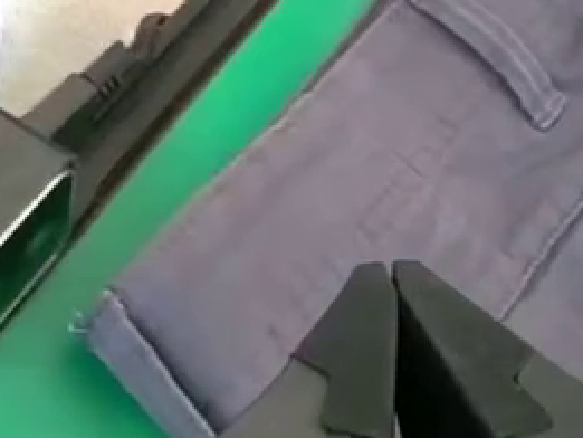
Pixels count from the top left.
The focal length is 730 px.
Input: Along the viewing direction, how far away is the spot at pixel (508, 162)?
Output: 22.8 cm
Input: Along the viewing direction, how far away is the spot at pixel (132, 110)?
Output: 22.6 cm
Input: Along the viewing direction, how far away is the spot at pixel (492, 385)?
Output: 6.8 cm
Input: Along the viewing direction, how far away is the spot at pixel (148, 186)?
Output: 21.8 cm
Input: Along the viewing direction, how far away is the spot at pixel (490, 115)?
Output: 23.1 cm
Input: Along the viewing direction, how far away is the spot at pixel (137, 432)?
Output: 18.9 cm
